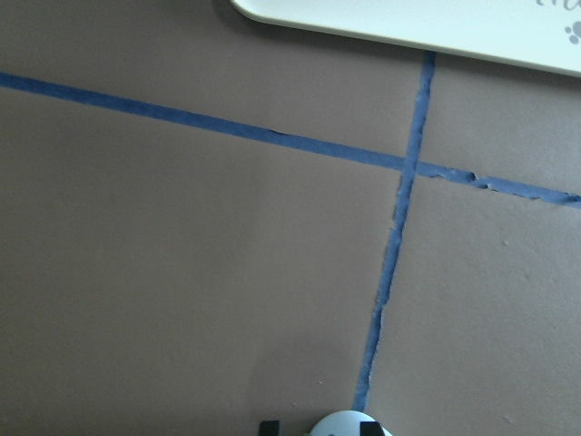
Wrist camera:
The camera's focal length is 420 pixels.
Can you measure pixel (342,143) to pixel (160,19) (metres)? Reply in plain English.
Straight line: 0.156 m.
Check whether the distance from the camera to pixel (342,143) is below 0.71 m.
Yes.
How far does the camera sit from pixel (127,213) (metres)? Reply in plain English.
Close to 0.290 m.
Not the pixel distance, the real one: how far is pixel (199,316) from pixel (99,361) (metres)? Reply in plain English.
Straight line: 0.072 m.
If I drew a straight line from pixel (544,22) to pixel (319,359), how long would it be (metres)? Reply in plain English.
0.299 m or so.
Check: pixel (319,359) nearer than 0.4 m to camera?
Yes.
